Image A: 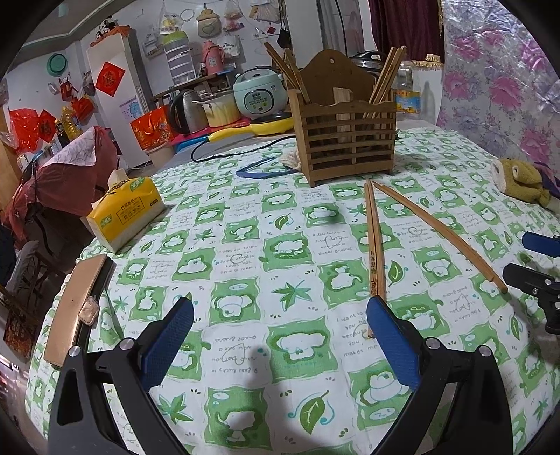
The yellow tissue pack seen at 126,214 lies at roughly 25.5 cm from the camera.
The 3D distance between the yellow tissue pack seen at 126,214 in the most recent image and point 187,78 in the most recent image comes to 202.2 cm.
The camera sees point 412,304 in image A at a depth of 14.1 cm.
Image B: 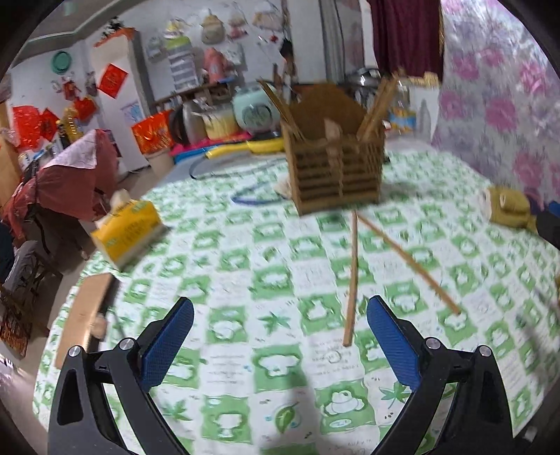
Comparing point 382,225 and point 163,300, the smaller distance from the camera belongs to point 163,300.
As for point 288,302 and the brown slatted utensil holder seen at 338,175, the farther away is the brown slatted utensil holder seen at 338,175.
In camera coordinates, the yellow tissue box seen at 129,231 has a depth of 28.1 cm.
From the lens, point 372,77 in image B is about 69.6 cm away.
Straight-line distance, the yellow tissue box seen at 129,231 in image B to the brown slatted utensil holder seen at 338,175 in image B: 33.6 cm.
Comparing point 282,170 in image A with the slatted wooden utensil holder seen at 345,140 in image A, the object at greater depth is point 282,170 in image A.
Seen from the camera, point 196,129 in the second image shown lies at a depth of 87.4 cm.
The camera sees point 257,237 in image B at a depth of 30.3 cm.
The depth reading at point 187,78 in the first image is 147.3 cm.
